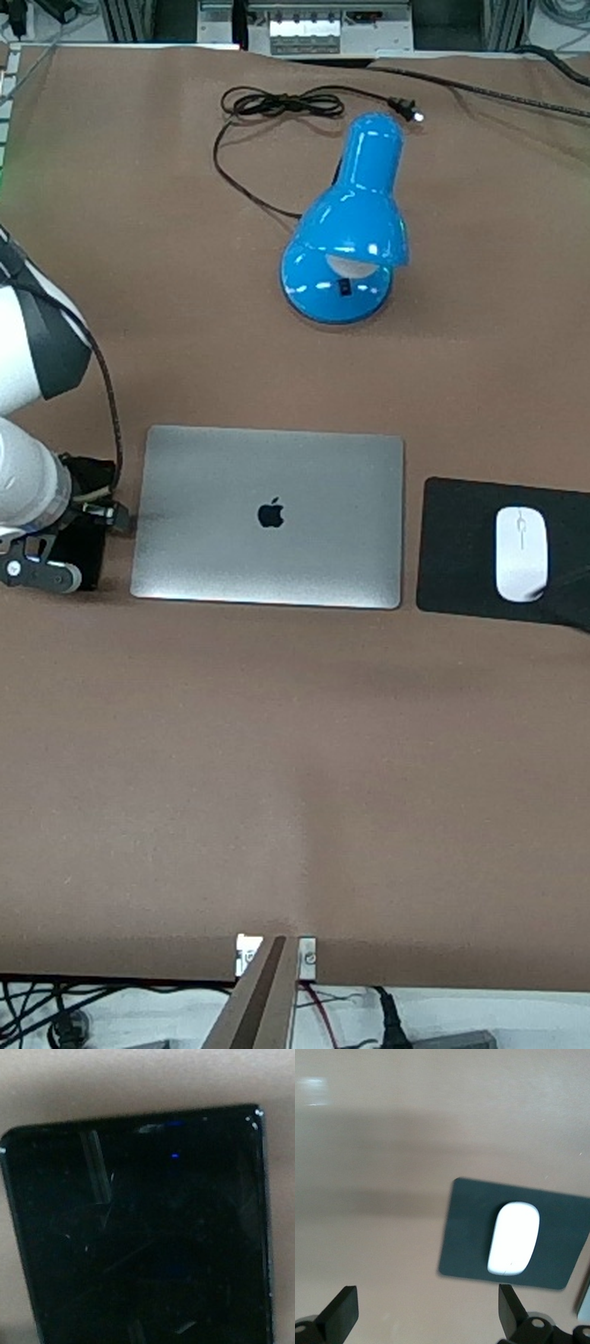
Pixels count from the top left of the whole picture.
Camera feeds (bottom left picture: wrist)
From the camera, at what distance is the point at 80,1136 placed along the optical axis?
0.118 metres

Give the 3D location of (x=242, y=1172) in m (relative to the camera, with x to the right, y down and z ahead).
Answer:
(0.025, -0.006, 0.117)

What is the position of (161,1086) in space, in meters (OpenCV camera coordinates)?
(0.004, -0.031, 0.129)

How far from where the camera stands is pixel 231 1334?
0.419 ft

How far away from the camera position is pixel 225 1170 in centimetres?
11.7

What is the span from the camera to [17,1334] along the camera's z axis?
0.516 feet

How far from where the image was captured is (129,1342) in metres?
0.131

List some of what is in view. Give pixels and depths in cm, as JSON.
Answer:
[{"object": "black phone", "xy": [141, 1241], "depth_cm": 12.3}]

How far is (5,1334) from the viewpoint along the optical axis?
15.8 centimetres

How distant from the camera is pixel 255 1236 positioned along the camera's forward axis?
121mm

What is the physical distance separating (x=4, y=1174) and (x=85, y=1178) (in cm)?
2.1

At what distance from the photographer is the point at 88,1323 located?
0.428ft

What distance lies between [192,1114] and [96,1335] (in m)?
0.069

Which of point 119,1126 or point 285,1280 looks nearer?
point 119,1126

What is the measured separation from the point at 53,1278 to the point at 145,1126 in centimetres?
4.9

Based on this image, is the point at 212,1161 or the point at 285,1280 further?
the point at 285,1280

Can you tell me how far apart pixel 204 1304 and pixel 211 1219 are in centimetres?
2.5
